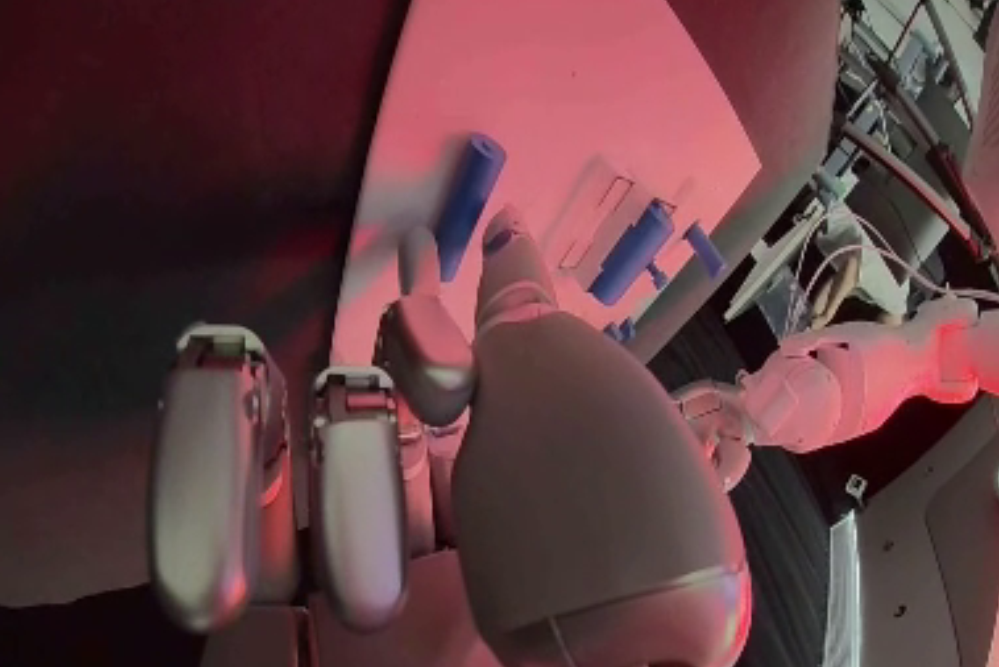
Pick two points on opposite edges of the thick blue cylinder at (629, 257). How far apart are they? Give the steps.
Real size ≈ 5.9 cm
Edges: (599, 297), (665, 211)
Apparent size = √((665 − 599)² + (297 − 211)²) = 108 px
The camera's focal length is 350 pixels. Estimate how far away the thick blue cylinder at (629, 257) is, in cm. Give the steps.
Distance from the camera = focal length × real size / apparent size = 350 × 5.9 / 108 = 19.1 cm
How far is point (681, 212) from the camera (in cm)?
24.7
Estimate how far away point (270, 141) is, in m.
0.084
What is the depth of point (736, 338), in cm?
230.7
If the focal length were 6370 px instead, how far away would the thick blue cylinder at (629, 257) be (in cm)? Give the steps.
Distance from the camera = focal length × real size / apparent size = 6370 × 5.9 / 108 = 348.0 cm
